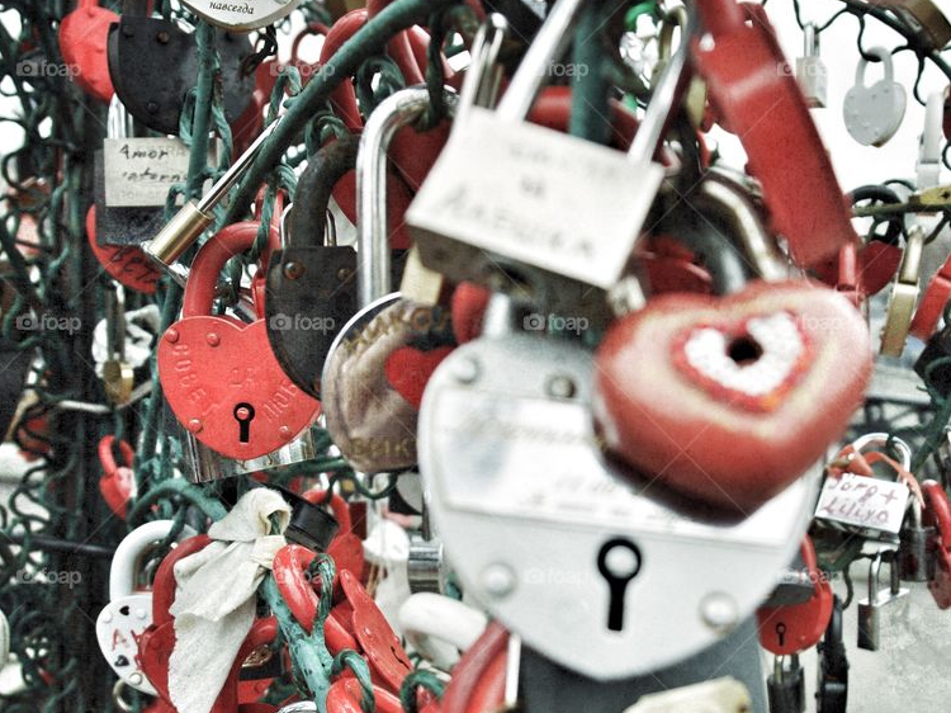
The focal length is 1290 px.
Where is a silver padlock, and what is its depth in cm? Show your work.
Pixel: (582, 516)
Endpoints: (426, 395), (727, 631)
Apparent size = sqrt((727 - 426)^2 + (631 - 395)^2) = 382 px
Physical size ≈ 8.6 cm
Depth = focal length * physical size / apparent size = 1290 * 8.6 / 382 = 29.0 cm
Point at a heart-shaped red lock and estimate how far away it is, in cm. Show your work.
Pixel: (732, 387)
Endpoints: (597, 423), (871, 354)
Apparent size = sqrt((871 - 597)^2 + (423 - 354)^2) = 283 px
Physical size ≈ 6.2 cm
Depth = focal length * physical size / apparent size = 1290 * 6.2 / 283 = 28.3 cm
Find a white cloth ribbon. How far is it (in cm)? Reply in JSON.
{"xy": [221, 600], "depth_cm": 53.8}
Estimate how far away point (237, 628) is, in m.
0.545
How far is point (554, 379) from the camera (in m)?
0.297
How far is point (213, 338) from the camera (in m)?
0.523
